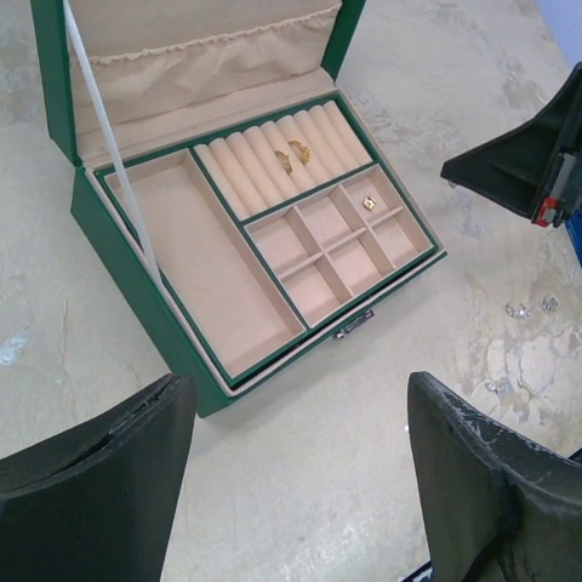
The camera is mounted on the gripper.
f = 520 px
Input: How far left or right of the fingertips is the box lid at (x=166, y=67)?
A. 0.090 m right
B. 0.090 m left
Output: B
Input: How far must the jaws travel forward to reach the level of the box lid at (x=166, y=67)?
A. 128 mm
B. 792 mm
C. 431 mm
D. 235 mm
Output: D
